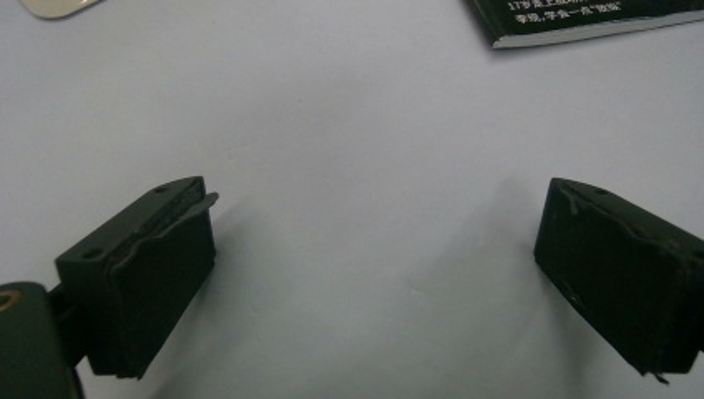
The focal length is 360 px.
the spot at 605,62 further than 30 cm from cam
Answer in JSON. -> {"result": false}
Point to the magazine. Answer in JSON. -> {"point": [581, 20]}
